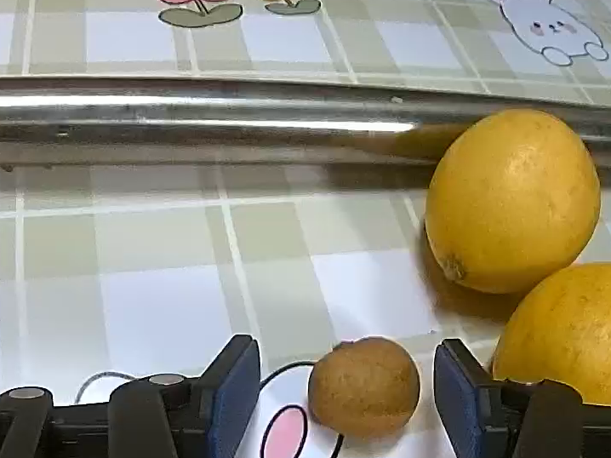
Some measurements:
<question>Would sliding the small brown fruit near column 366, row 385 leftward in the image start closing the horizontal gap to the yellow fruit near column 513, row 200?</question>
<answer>no</answer>
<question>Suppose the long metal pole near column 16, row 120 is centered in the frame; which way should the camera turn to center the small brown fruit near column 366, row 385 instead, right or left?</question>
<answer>right</answer>
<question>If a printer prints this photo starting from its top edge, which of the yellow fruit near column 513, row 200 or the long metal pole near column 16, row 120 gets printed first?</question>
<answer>the long metal pole</answer>
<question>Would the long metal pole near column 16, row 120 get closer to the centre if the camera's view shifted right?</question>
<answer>no</answer>
